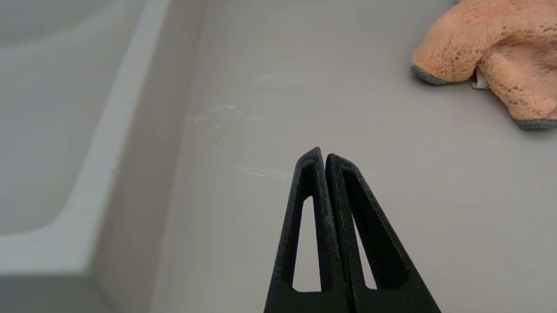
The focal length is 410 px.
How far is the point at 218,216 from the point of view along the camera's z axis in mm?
214

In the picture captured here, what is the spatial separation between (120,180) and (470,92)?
22.6cm

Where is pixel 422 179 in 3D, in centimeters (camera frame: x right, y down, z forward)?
(8.2, 1.3, 22.6)

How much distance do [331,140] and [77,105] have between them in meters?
0.192

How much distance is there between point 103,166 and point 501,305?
18.4 cm

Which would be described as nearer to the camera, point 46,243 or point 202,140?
point 46,243

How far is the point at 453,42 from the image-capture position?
0.852 feet

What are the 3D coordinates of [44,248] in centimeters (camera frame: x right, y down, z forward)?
(-7.9, 3.2, 14.0)

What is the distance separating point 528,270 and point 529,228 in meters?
0.026

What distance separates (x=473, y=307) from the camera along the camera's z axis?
177 millimetres

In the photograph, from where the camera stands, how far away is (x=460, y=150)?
23.9cm

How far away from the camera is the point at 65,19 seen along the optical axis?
1.172ft

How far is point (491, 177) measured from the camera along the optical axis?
22.6cm

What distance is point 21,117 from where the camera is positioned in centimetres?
31.0

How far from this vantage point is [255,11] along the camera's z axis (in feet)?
1.109

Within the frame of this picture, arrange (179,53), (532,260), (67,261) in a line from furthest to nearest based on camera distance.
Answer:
(179,53)
(532,260)
(67,261)

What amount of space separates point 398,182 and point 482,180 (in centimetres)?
4.9

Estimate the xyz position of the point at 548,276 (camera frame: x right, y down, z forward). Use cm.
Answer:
(13.1, 5.8, 18.5)

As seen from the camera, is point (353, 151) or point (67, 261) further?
point (353, 151)

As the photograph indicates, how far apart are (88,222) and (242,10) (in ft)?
0.808

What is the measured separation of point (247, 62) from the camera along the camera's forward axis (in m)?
0.296

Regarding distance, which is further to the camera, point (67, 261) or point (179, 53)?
point (179, 53)

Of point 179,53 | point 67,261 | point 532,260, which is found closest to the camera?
point 67,261
